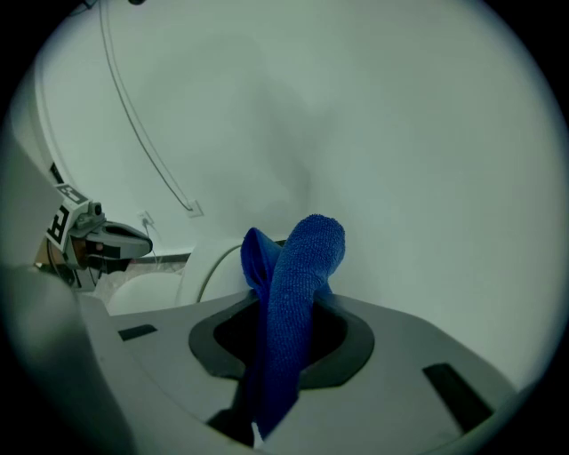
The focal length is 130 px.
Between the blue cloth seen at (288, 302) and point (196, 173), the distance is 63.0 centimetres.
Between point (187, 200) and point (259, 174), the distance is 37.6 centimetres.
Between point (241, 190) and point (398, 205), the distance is 58.0 centimetres.
